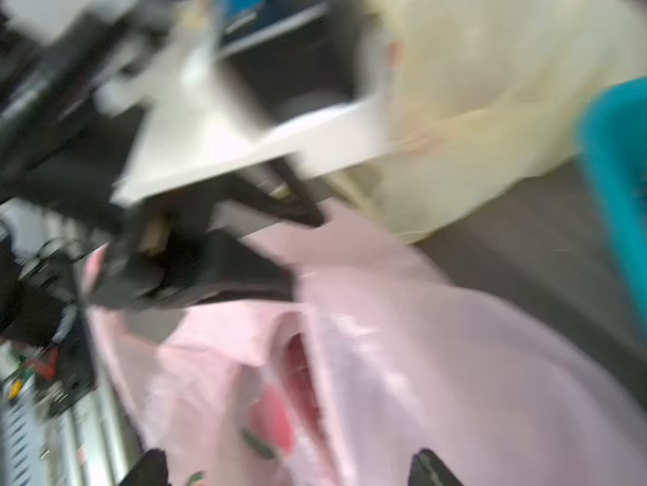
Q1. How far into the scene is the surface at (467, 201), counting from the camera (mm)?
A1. From where the picture was taken, the surface at (467, 201) is about 323 mm away.

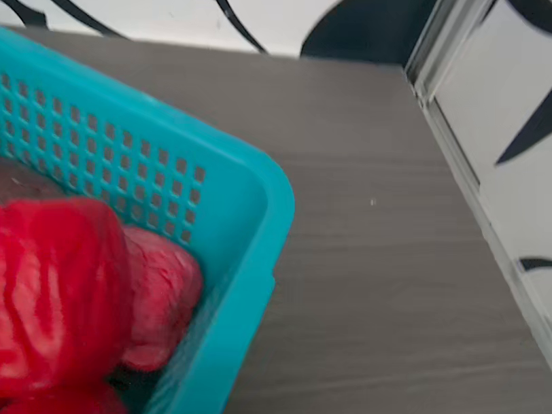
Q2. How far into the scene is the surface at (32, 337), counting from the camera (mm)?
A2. From where the picture was taken, the surface at (32, 337) is about 155 mm away.

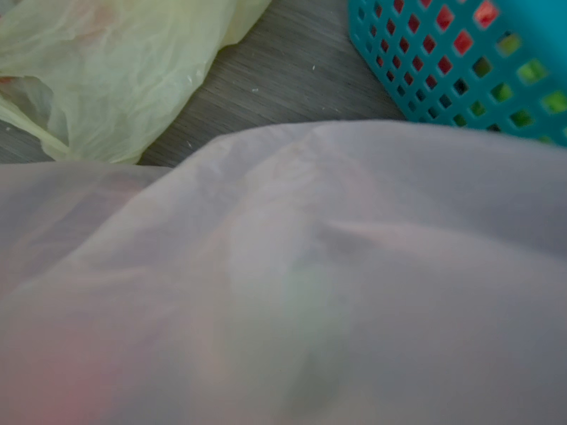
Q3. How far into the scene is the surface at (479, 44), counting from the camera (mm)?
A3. From where the picture was taken, the surface at (479, 44) is about 82 mm away.

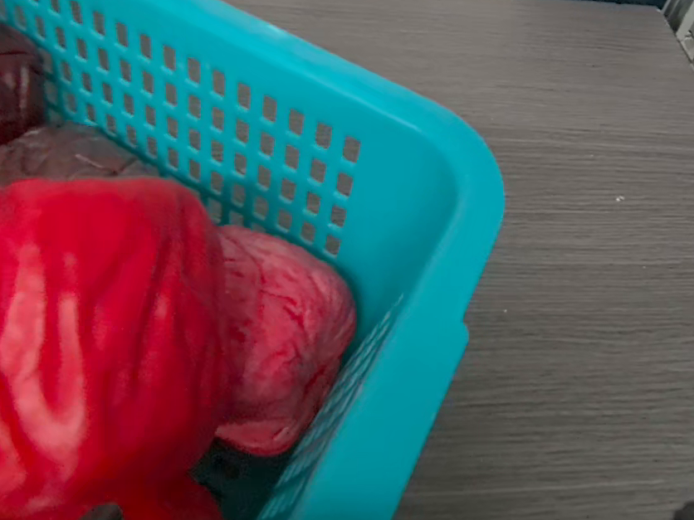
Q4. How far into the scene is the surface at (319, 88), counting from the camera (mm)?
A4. From where the picture was taken, the surface at (319, 88) is about 177 mm away.

